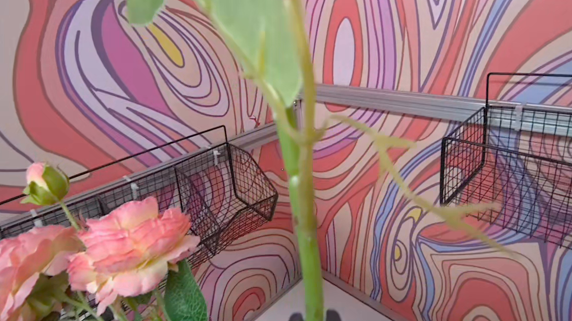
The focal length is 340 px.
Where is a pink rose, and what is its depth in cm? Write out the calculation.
Location: (137, 242)
Opposite edges: (111, 212), (148, 291)
Span in pixels = sqrt((148 - 111)^2 + (291 - 212)^2) = 87 px
Real span: about 5.2 cm
Distance from the camera = focal length * real span / span in pixels = 340 * 5.2 / 87 = 20.3 cm
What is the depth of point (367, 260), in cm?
80.0
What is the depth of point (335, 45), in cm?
69.3
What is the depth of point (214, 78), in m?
0.662
